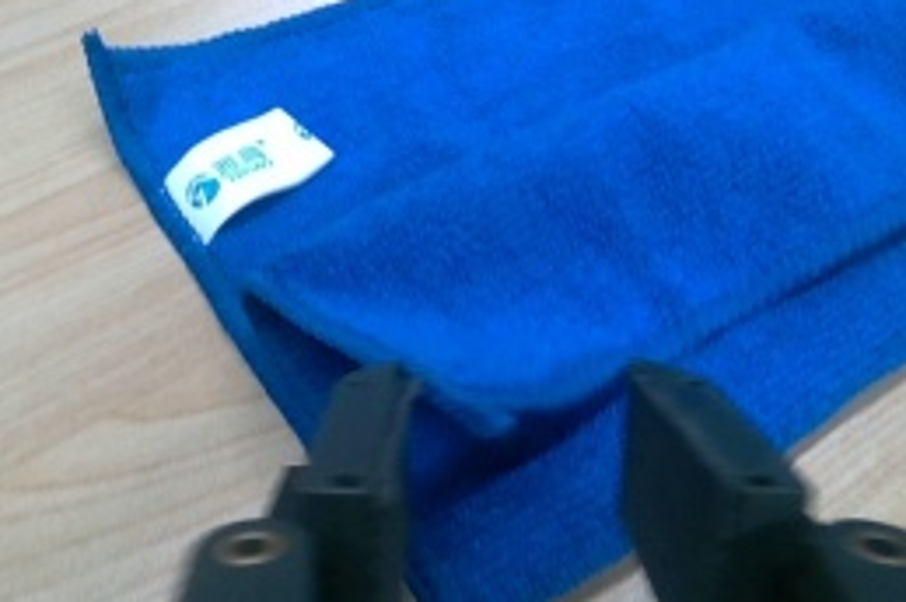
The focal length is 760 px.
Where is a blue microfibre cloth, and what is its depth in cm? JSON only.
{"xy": [722, 169], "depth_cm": 16.3}
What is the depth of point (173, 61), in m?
0.182
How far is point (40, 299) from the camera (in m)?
0.151
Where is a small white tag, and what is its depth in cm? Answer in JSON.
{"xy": [264, 155], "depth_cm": 16.7}
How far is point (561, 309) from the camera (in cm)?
14.2
